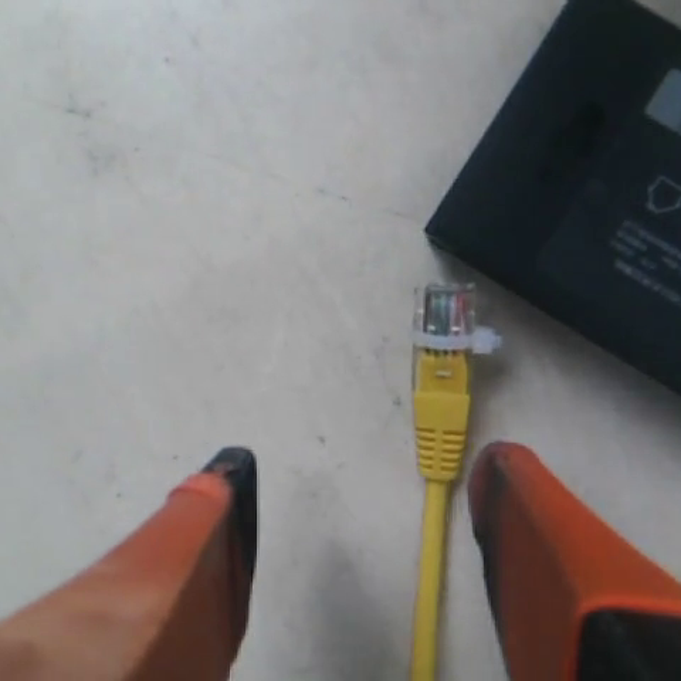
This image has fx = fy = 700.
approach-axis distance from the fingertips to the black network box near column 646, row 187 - 1.7 cm.
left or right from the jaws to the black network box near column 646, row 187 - Right.
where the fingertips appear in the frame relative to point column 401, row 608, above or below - Above.
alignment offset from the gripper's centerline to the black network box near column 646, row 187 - Right by 4.6 cm / up by 5.0 cm.
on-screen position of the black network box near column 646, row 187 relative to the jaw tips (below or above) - Above.
